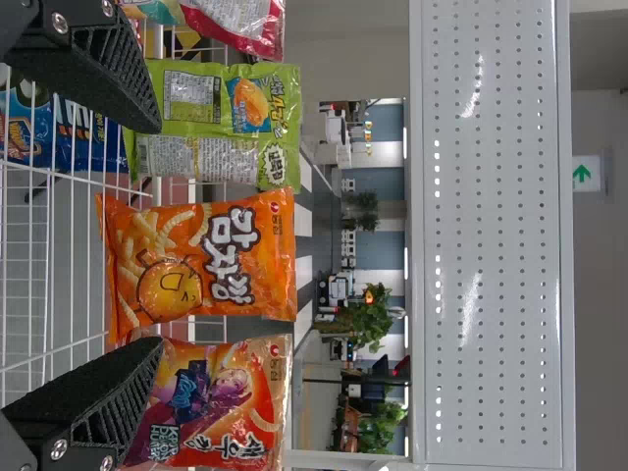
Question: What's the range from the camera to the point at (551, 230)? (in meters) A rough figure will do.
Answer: 0.46 m

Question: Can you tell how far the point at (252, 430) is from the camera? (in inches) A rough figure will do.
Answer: 17 in

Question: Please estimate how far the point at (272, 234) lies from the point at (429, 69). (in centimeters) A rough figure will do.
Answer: 29 cm

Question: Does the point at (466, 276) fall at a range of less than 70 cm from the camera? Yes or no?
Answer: Yes

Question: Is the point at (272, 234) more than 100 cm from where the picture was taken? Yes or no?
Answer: No

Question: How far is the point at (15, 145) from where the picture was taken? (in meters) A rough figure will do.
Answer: 0.43 m

